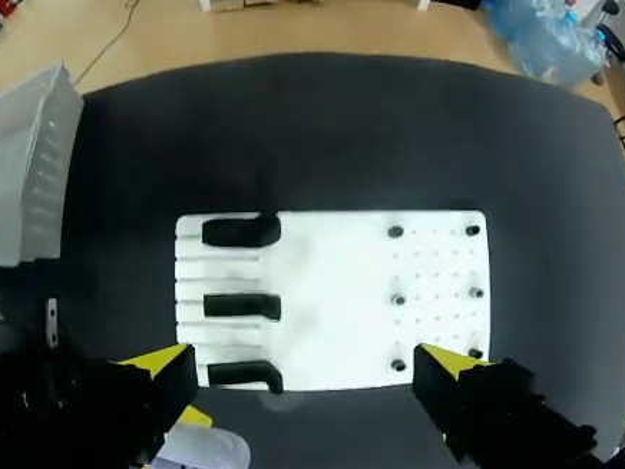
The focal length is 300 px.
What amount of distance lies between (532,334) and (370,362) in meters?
0.189

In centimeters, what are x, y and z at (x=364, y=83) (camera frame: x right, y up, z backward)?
(5.5, 16.1, -29.3)

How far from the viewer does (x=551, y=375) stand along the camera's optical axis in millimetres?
246

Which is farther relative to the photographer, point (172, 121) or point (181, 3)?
point (181, 3)

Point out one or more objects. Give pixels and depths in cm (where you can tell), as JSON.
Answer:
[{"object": "board", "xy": [336, 268], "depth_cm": 25.8}, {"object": "grey slotted bin", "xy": [7, 167]}, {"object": "case", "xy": [204, 459], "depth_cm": 8.9}]

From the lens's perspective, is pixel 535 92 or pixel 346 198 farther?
pixel 535 92

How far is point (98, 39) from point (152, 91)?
1775mm

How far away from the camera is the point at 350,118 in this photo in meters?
0.286

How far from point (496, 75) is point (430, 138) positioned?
0.161 meters

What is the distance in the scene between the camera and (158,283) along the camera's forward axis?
0.853 feet

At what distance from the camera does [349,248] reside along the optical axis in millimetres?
261

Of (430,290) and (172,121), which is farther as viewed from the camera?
(172,121)

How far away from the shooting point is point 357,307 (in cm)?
25.3

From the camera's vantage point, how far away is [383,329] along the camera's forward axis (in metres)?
0.251

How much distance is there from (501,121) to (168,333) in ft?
1.394

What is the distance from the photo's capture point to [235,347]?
0.247 metres

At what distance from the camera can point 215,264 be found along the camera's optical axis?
0.844 ft

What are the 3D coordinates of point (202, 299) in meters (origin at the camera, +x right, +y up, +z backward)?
(-0.097, -0.057, -0.253)
